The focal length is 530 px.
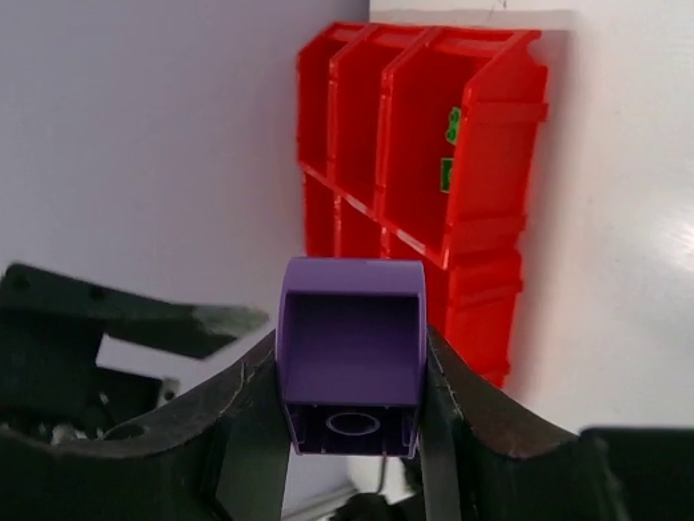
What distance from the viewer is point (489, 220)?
408 mm

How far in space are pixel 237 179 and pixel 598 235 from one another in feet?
1.532

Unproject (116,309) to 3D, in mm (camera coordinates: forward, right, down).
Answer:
(250, -108, 23)

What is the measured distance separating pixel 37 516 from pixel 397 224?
44.8 centimetres

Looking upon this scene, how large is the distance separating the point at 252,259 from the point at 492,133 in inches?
17.48

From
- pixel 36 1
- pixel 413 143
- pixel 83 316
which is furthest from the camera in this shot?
pixel 36 1

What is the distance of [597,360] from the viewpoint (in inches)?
15.33

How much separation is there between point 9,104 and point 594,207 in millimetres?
585

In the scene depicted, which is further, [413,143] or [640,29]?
[413,143]

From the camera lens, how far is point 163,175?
2.149ft

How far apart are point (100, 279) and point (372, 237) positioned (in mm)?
344

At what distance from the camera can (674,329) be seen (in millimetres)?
325

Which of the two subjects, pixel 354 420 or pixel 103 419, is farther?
pixel 103 419

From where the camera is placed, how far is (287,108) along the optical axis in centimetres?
68.2

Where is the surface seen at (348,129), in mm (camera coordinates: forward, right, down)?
(579, 2, -144)

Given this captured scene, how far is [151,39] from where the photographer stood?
1.955ft

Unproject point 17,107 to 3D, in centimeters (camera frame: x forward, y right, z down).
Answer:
(57.3, -35.0, -16.3)

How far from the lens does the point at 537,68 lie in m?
0.382

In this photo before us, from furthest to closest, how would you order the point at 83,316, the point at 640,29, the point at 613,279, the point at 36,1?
1. the point at 36,1
2. the point at 613,279
3. the point at 640,29
4. the point at 83,316

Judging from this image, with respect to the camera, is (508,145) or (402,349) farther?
(508,145)

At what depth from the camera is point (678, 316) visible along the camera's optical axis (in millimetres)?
320

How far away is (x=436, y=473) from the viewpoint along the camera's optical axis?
0.088 m

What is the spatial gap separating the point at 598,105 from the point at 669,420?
22.0cm
